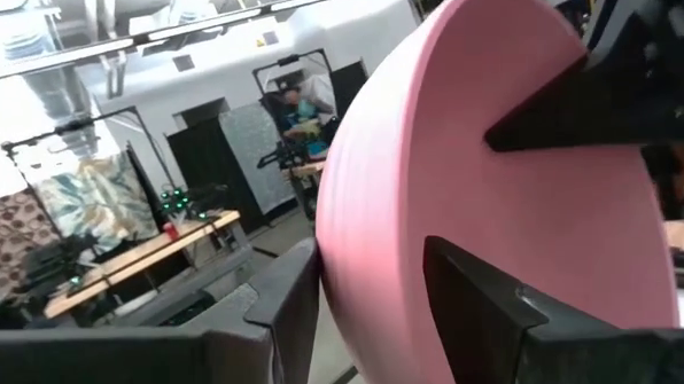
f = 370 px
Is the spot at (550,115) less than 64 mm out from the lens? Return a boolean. false
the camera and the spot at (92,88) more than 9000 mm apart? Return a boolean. false
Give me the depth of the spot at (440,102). 146 mm
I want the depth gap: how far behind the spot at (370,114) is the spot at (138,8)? 3841 mm
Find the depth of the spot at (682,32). 129 mm
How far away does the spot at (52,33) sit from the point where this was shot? 3690 mm
